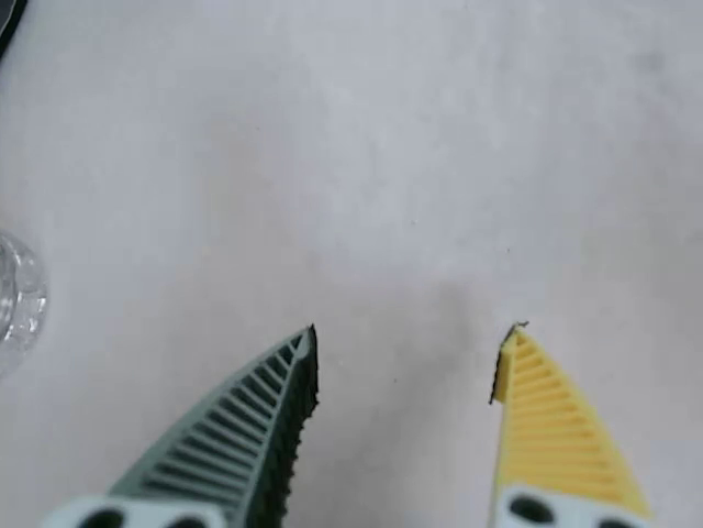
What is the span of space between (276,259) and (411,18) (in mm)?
110

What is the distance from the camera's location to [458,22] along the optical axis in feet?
0.630

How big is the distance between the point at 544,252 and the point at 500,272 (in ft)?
0.051

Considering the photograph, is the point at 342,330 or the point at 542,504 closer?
the point at 542,504

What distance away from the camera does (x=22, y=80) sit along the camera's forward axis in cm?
24.6

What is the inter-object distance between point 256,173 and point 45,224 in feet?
0.336

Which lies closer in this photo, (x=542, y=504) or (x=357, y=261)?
(x=542, y=504)

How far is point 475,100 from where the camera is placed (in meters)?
0.184

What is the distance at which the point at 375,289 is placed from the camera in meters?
0.179

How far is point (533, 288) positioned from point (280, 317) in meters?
0.090

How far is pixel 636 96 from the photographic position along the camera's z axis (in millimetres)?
168

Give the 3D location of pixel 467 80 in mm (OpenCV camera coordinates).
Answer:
(44, -69, 186)

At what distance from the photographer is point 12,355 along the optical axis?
211 mm

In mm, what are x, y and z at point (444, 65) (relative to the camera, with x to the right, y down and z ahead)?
(36, -76, 190)

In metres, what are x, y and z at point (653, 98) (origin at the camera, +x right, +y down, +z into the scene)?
(0.101, -0.056, 0.167)

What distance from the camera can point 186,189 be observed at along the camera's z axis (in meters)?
0.209

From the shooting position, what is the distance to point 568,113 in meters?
0.173

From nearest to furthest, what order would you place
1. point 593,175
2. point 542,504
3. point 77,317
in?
point 542,504 < point 593,175 < point 77,317

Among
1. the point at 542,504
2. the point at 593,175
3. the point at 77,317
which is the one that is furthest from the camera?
the point at 77,317

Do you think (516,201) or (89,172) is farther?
(89,172)

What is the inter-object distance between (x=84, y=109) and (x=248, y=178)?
9.5cm

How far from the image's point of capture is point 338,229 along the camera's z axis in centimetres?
18.7

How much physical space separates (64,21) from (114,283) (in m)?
0.142
